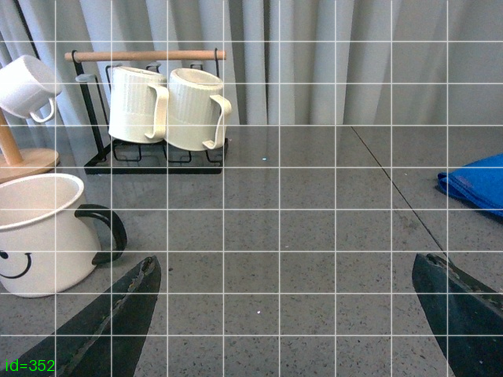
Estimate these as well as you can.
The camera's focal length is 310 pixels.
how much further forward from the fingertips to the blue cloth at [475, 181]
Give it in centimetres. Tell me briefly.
28.1 cm more.

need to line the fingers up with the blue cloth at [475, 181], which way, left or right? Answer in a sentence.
I'd say right.

